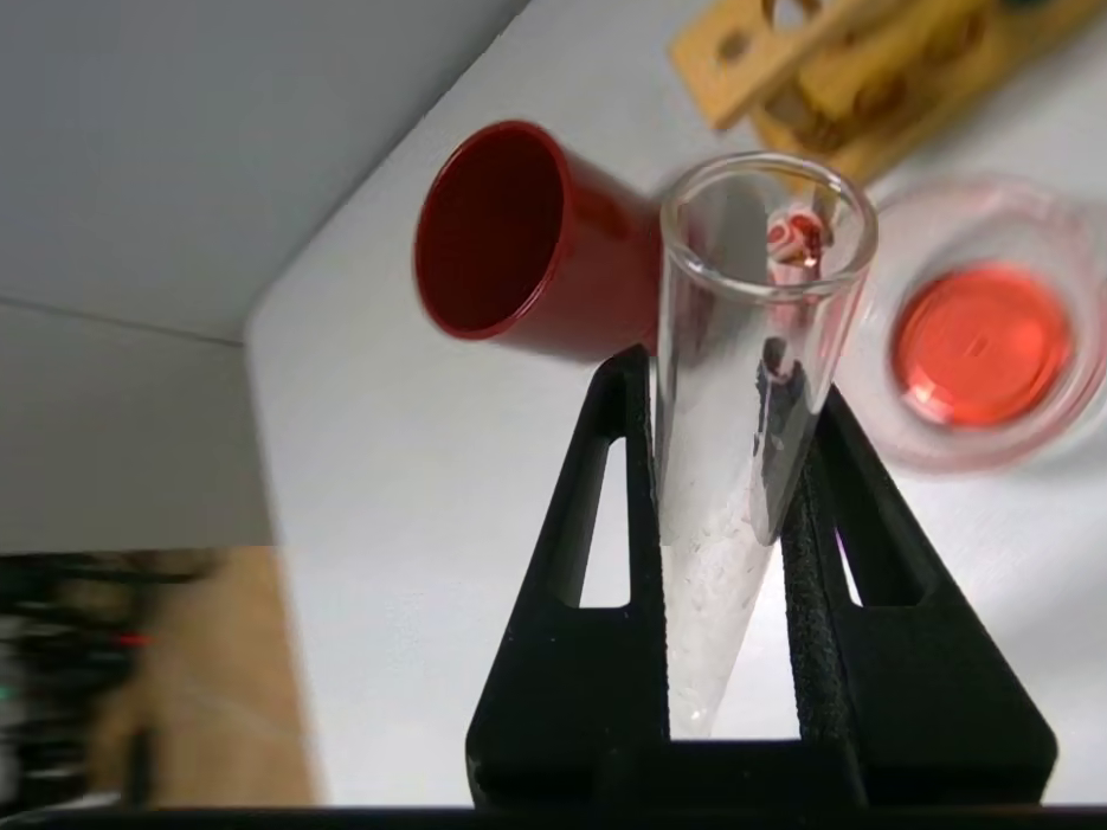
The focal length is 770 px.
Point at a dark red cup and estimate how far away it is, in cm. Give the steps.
Position in the image: (580, 257)
Edge pixels: (523, 348), (560, 145)
Size in pixels = sqrt((560 - 523)^2 + (348 - 145)^2) = 206 px
Actual size: about 7.2 cm
Distance = focal length * actual size / size in pixels = 770 * 7.2 / 206 = 26.9 cm
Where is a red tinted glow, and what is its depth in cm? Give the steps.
Position in the image: (985, 330)
Edge pixels: (945, 276), (1016, 418)
Size in pixels = sqrt((1016 - 945)^2 + (418 - 276)^2) = 159 px
Actual size: about 5.4 cm
Distance = focal length * actual size / size in pixels = 770 * 5.4 / 159 = 26.2 cm
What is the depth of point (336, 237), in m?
0.506
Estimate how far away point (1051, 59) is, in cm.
25.5
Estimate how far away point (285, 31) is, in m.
0.396
